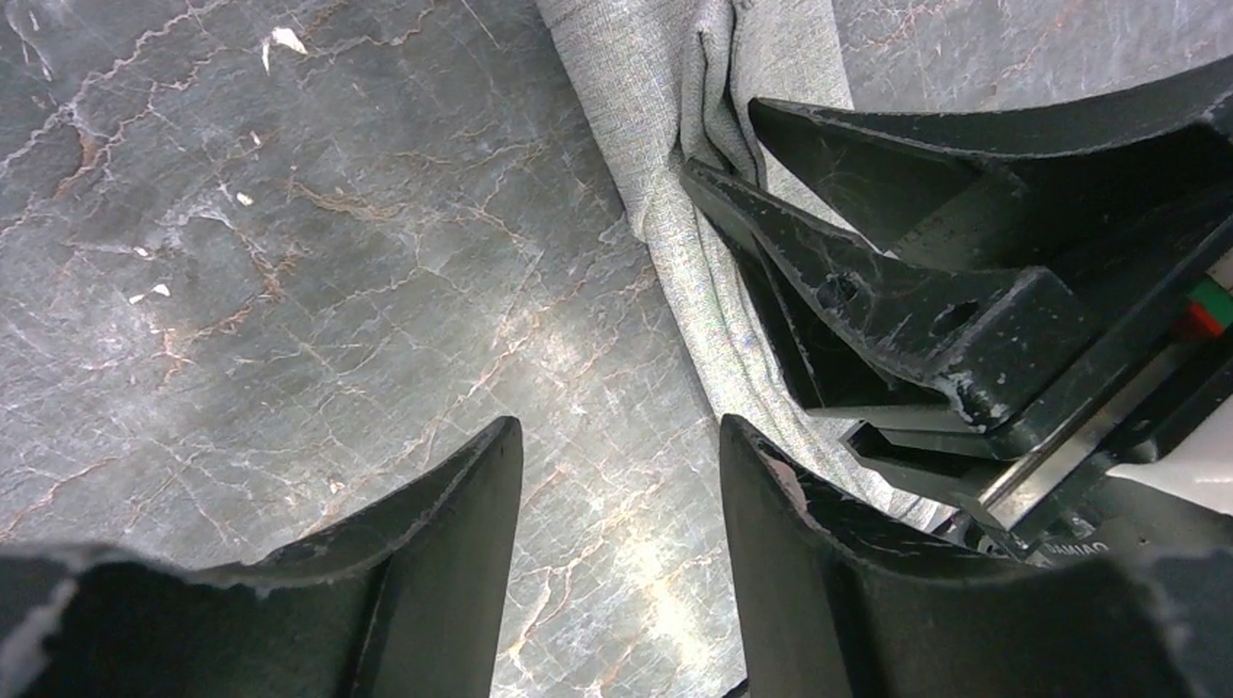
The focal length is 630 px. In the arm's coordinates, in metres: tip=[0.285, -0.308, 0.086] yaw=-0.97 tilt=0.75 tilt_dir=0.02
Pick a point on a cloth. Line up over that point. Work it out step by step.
Cloth: pixel (669, 61)
Where the gripper would land: (519, 351)
Error right in the image: about 0.037 m
Error up in the image: about 0.088 m
Image right, in the arm's axes = (cos(yaw), sin(yaw)) = (cos(-0.97), sin(-0.97)) = (0.565, -0.825)
Image up, in the arm's axes = (-sin(yaw), cos(yaw)) = (0.825, 0.565)
Move = error right * image right + error up * image up = 0.037 * (0.565, -0.825) + 0.088 * (0.825, 0.565) = (0.094, 0.019) m
New position = tip + move = (0.285, -0.308) + (0.094, 0.019) = (0.379, -0.289) m
Length of the move = sqrt(0.094^2 + 0.019^2) = 0.096 m
Lined up already (within 0.02 m)? 0.096 >= 0.02, so no
